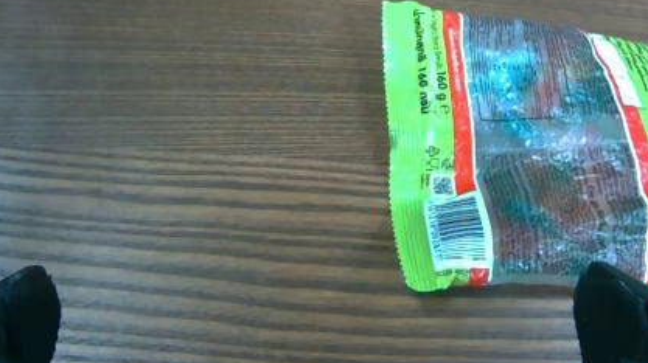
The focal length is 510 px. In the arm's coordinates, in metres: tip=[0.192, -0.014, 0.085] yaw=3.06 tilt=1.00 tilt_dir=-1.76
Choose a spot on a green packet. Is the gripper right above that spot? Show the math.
Green packet: at (578, 149)
Spot straight below the gripper: (274, 348)
Gap right in the picture ≈ 0.123 m
Gap up in the picture ≈ 0.076 m
Picture right, in the arm's axes = (cos(yaw), sin(yaw)) = (cos(3.06), sin(3.06)) = (-0.997, 0.082)
Picture up, in the arm's axes = (-sin(yaw), cos(yaw)) = (-0.082, -0.997)
Move = gap right × picture right + gap up × picture up = 0.123 × (-0.997, 0.082) + 0.076 × (-0.082, -0.997) = (-0.129, -0.066) m
Goal = tip + move = (0.192, -0.014) + (-0.129, -0.066) = (0.063, -0.080) m
Length of the move = √((-0.129)² + (-0.066)²) = 0.145 m
Lined up (within 0.02 m)? 0.145 ≥ 0.02, so no
